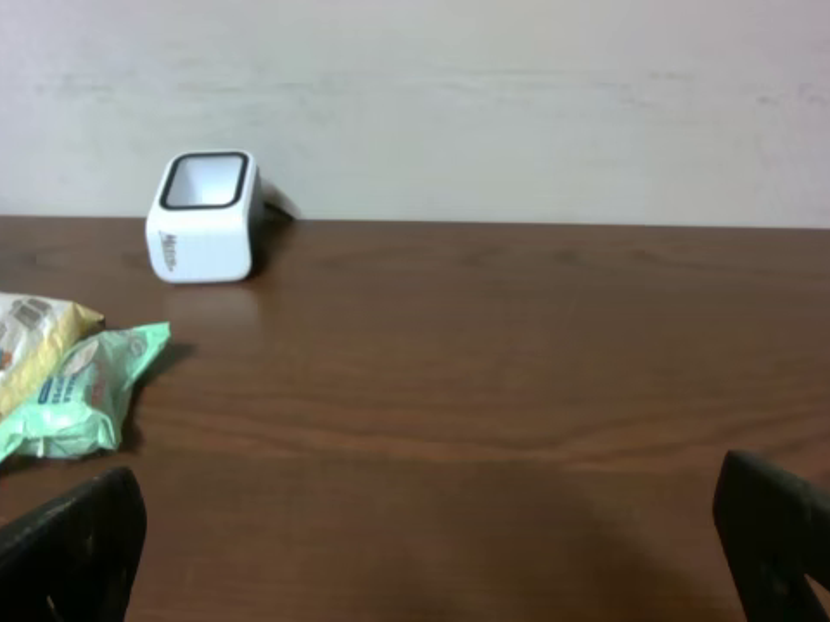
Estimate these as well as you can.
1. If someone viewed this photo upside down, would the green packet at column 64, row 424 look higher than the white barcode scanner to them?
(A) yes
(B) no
A
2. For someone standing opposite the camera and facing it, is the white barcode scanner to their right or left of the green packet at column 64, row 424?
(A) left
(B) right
A
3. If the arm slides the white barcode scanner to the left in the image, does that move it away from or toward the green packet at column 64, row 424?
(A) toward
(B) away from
A
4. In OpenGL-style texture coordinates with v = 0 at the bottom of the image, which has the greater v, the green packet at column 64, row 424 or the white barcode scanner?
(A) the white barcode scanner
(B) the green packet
A
